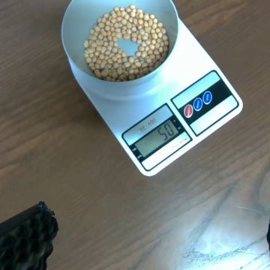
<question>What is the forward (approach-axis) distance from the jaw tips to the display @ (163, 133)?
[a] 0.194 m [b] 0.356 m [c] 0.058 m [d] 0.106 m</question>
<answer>[a] 0.194 m</answer>
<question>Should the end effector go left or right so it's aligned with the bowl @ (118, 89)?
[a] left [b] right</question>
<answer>[a] left</answer>
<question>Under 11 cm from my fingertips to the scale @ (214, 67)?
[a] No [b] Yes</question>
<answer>[a] No</answer>
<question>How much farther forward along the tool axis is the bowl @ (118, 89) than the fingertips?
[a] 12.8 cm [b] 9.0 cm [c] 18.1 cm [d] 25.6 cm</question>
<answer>[c] 18.1 cm</answer>
